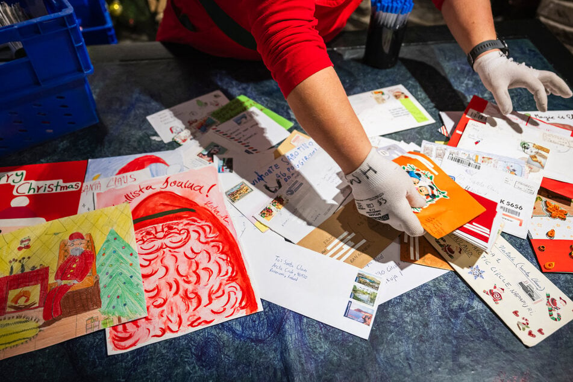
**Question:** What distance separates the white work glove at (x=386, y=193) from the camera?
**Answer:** around 0.633 m

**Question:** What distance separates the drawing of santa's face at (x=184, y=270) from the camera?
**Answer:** around 0.651 m

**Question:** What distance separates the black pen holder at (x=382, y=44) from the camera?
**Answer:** around 0.922 m

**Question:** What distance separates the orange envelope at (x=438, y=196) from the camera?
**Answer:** around 0.671 m

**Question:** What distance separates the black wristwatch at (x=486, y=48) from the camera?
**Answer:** around 0.828 m

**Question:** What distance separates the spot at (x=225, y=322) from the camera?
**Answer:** around 0.618 m

